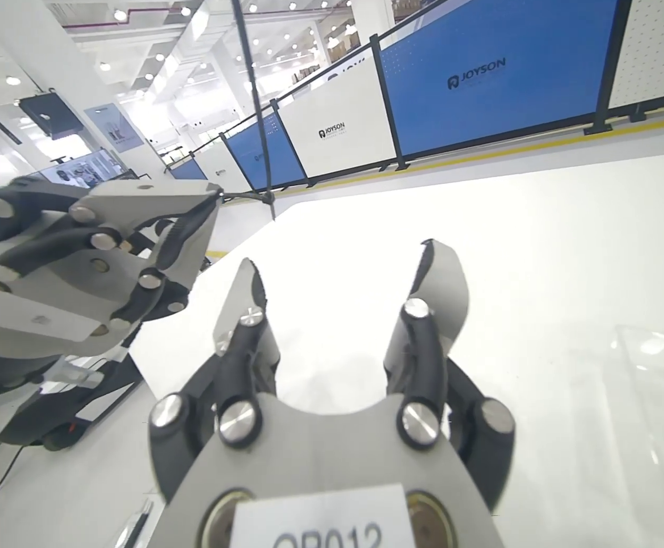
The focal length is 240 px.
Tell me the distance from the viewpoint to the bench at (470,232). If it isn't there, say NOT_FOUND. 0.329 meters.
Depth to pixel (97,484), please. 1.289 meters.
